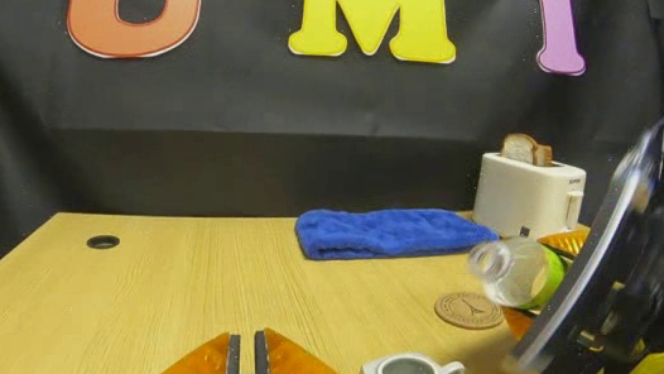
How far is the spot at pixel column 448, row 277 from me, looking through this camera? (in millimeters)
~541 mm.
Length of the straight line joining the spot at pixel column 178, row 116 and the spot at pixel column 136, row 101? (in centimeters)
~8.3 cm.
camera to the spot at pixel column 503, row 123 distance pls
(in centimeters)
~78.7 cm.
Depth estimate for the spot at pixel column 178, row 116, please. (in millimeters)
~651 mm.
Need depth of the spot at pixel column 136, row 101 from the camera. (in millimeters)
~630 mm.
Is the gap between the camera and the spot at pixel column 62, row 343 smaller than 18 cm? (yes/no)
No.
